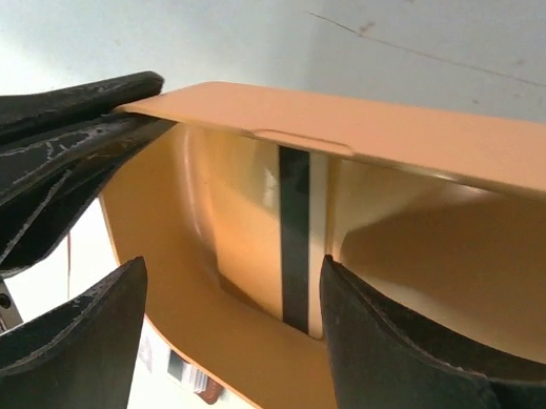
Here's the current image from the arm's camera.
What's the camera depth reading for the point at x=260, y=156 (cm)?
about 17.4 cm
Distance from camera: which is greater, the point at x=516, y=19 or the point at x=254, y=58?
the point at x=254, y=58
Determine the distance from the point at x=323, y=15 to the point at x=298, y=377. (Unit: cm)
about 15.7 cm
